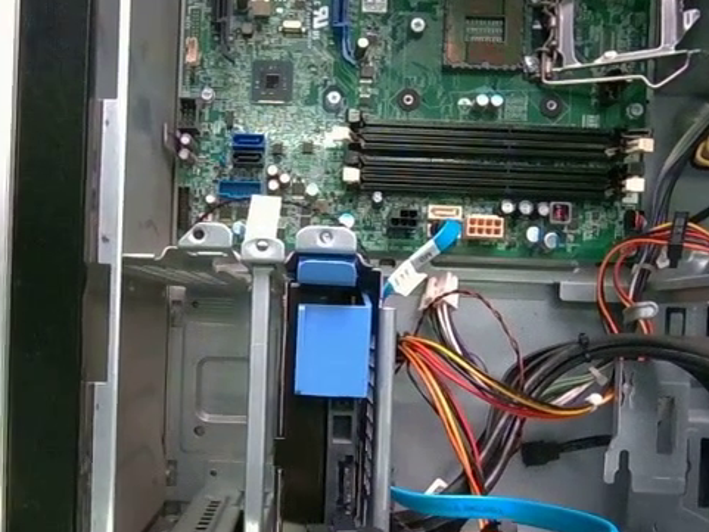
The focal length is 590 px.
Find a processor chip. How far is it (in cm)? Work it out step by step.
Pixel: (484, 37)
Edge pixels: (445, 29), (523, 31)
Span in the image = sqrt((523 - 445)^2 + (31 - 29)^2) = 78 px
True span ≈ 4.0 cm
Depth = focal length * true span / span in the image = 590 * 4.0 / 78 = 30.3 cm
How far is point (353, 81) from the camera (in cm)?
30.2
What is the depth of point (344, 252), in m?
0.164
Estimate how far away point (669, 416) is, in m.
0.263
